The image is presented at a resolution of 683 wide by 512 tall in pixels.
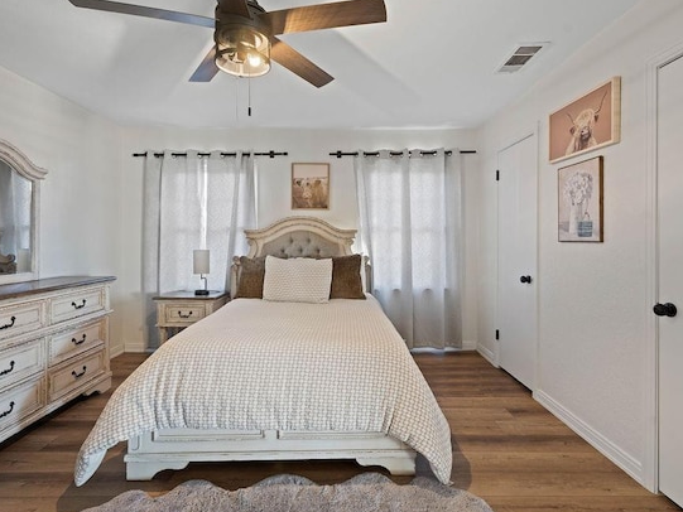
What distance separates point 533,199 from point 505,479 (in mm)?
2061

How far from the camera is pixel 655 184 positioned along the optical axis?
1.84 m

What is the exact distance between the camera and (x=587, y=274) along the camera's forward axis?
2.34m

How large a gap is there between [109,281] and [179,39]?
1945mm

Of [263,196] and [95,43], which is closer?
[95,43]

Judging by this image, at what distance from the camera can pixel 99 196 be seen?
374 centimetres

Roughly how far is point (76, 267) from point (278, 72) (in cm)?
261

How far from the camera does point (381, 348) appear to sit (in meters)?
1.93

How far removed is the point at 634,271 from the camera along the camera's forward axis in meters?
1.97

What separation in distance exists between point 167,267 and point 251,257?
0.97 m

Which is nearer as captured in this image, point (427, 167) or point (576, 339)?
point (576, 339)

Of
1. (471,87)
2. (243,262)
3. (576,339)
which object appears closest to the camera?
(576,339)

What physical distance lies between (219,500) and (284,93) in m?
2.89

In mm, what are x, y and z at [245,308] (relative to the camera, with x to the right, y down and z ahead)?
(-748, 407, 2841)

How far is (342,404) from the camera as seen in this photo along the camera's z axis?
1.81 metres

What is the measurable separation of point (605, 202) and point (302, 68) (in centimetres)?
196

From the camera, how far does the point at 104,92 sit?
309 cm

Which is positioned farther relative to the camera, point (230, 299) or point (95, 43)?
point (230, 299)

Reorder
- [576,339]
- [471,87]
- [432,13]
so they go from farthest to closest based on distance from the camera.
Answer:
1. [471,87]
2. [576,339]
3. [432,13]

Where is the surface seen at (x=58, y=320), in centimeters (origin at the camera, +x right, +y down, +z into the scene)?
(-194, 45, 250)

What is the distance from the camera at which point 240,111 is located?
3.53 metres

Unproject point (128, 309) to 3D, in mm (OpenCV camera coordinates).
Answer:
(-2393, 600, 4085)

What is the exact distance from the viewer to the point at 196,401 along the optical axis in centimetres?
179
